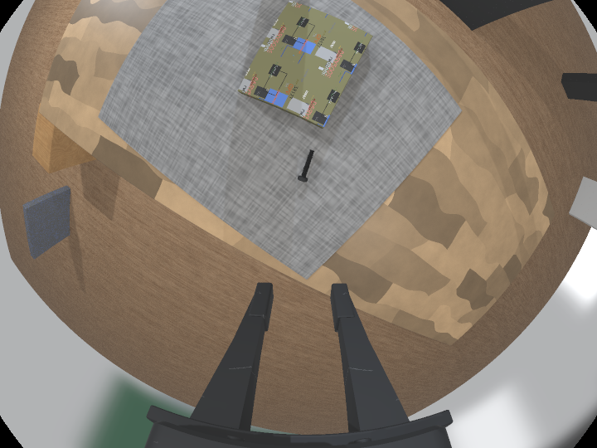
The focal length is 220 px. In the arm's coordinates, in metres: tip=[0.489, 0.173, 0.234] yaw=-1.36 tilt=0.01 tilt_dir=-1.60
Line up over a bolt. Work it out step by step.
Bolt: at (306, 168)
Going straight down, the gripper lands at: (301, 191)
Gap right in the picture ≈ 0.007 m
Gap up in the picture ≈ 0.038 m
Picture right, in the arm's axes = (cos(yaw), sin(yaw)) = (cos(-1.36), sin(-1.36)) = (0.209, -0.978)
Picture up, in the arm's axes = (-sin(yaw), cos(yaw)) = (0.978, 0.209)
Move = gap right · picture right + gap up · picture up = 0.007 · (0.209, -0.978) + 0.038 · (0.978, 0.209) = (0.039, 0.001) m
Target = tip + move = (0.489, 0.173) + (0.039, 0.001) = (0.528, 0.174) m
Length of the move = √(0.039² + 0.001²) = 0.039 m
Lined up already (within 0.02 m)? 0.039 ≥ 0.02, so no
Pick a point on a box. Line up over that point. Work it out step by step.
Box: at (305, 63)
Going straight down, the gripper lands at: (301, 191)
Gap right in the picture ≈ 0.004 m
Gap up in the picture ≈ 0.187 m
Picture right, in the arm's axes = (cos(yaw), sin(yaw)) = (cos(-1.36), sin(-1.36)) = (0.209, -0.978)
Picture up, in the arm's axes = (-sin(yaw), cos(yaw)) = (0.978, 0.209)
Move = gap right · picture right + gap up · picture up = 0.004 · (0.209, -0.978) + 0.187 · (0.978, 0.209) = (0.184, 0.035) m
Target = tip + move = (0.489, 0.173) + (0.184, 0.035) = (0.673, 0.208) m
Length of the move = √(0.184² + 0.035²) = 0.187 m
Lined up already (within 0.02 m)? 0.187 ≥ 0.02, so no
